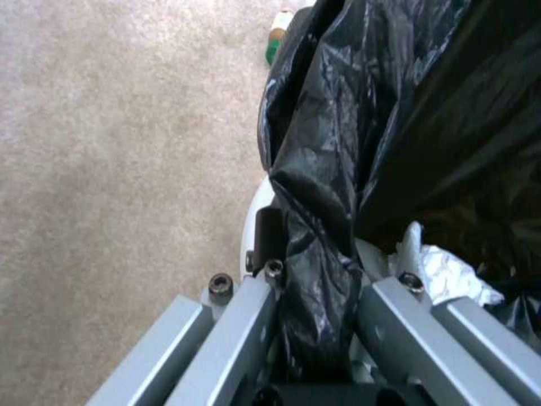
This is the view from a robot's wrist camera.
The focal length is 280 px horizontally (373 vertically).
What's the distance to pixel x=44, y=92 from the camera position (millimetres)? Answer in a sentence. The camera sees pixel x=44, y=92 at a depth of 425 millimetres.
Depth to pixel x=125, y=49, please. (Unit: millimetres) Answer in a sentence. The range from the camera to pixel x=125, y=49 is 495 millimetres.
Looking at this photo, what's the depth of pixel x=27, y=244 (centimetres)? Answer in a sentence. The camera is separated from pixel x=27, y=244 by 34.9 centimetres.
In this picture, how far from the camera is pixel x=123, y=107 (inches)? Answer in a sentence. In camera coordinates, pixel x=123, y=107 has a depth of 17.9 inches.
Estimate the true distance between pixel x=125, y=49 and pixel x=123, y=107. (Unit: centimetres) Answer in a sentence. The distance separating pixel x=125, y=49 and pixel x=123, y=107 is roughly 10.0 centimetres.
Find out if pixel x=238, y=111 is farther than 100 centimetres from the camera no
